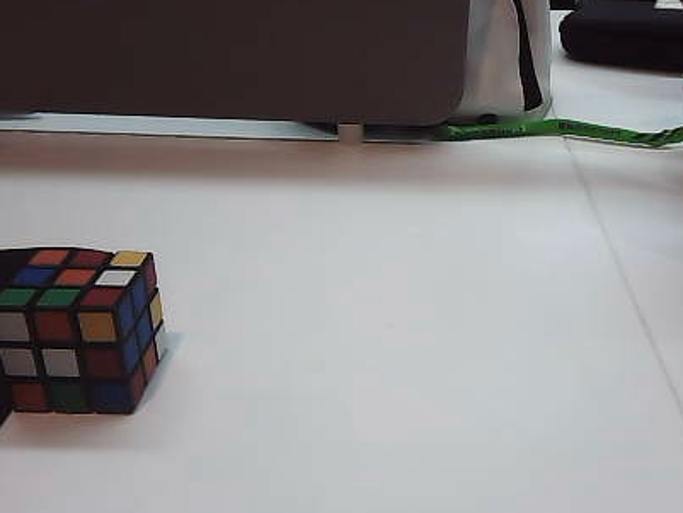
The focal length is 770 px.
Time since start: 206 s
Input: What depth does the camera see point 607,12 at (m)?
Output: approx. 1.015 m
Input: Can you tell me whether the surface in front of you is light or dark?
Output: It's light.
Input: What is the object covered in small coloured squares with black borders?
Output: It is a Rubik's cube.
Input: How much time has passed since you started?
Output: 206 seconds have passed since I started.
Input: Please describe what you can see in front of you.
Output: I see a white tabletop with a scrambled puzzle cube near the left edge. Along the back there is a large dark panel, with a green strap running out to the right of it. A black object sits in the far right corner.
